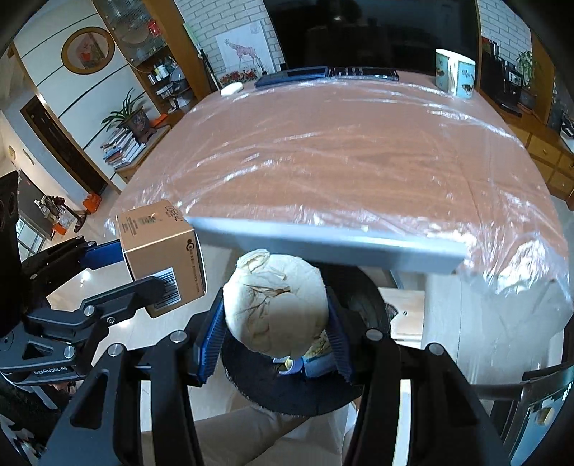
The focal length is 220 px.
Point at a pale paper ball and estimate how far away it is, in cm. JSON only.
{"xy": [273, 295], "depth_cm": 10.1}
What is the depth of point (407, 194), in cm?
17.0
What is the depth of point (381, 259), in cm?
16.0
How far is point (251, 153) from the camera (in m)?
0.26
